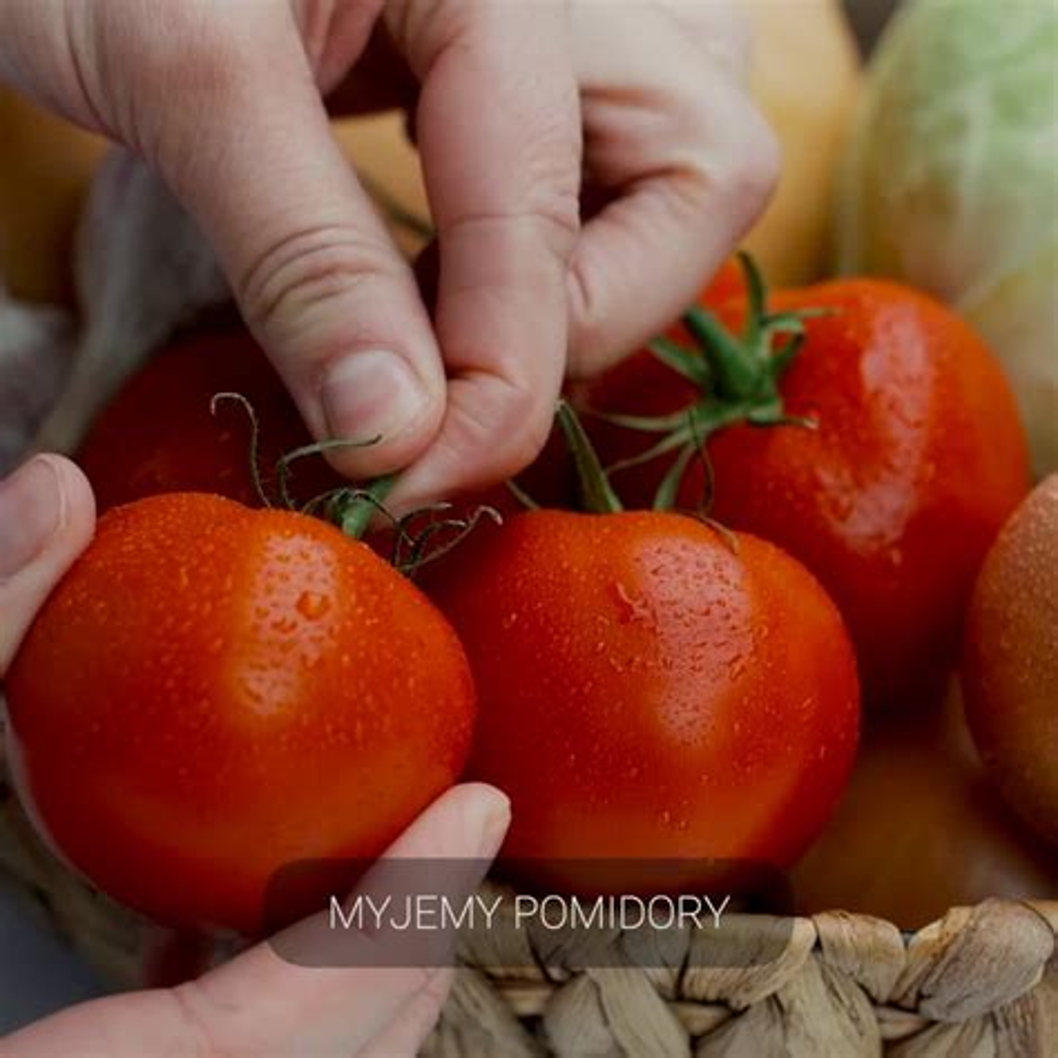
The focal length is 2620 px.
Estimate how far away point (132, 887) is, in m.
0.318
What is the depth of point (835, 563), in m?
0.383
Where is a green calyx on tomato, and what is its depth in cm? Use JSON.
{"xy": [360, 501], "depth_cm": 33.2}
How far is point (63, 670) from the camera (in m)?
0.309
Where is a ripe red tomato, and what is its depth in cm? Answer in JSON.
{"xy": [862, 467], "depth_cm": 38.4}
